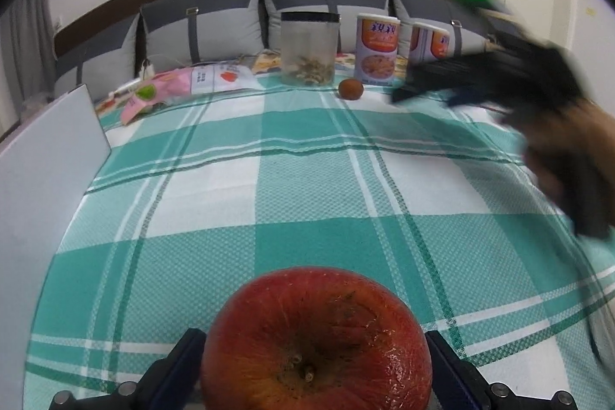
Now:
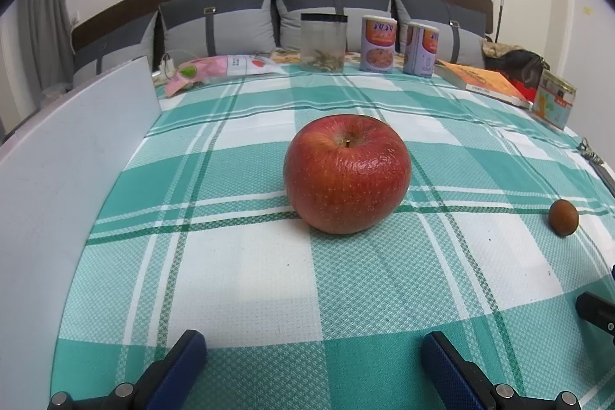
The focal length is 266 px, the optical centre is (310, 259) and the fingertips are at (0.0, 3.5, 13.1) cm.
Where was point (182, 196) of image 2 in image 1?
[105, 327]
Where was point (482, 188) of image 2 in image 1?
[517, 299]
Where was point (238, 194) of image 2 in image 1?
[168, 341]
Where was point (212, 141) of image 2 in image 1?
[148, 218]
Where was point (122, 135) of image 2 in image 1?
[58, 195]
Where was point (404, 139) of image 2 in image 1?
[416, 213]
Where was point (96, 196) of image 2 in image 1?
[27, 297]
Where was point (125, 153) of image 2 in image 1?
[60, 223]
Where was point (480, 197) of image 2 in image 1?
[513, 321]
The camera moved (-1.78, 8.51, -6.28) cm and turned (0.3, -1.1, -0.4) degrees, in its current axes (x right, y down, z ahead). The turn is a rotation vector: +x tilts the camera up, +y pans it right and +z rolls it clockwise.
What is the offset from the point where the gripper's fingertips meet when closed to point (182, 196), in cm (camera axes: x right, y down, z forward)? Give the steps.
Same point in image 1: (105, 327)
Lens distortion: too large to triangulate
Depth by eye: about 17.8 cm
Right of the camera: about -9.5 cm
Down from the camera: about -4.7 cm
Offset = (right, down, depth) - fingertips = (-9.5, -4.7, 17.8) - (0.0, 3.5, 13.1) = (-9.5, -8.2, 4.7) cm
Between the fingers? no
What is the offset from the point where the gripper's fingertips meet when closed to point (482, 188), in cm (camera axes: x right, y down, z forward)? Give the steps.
Same point in image 1: (517, 299)
Lens distortion: too large to triangulate
Depth by eye: about 18.2 cm
Right of the camera: about 14.3 cm
Down from the camera: about -5.9 cm
Offset = (right, down, depth) - fingertips = (14.3, -5.9, 18.2) - (0.0, 3.5, 13.1) = (14.3, -9.4, 5.1) cm
Between the fingers? no
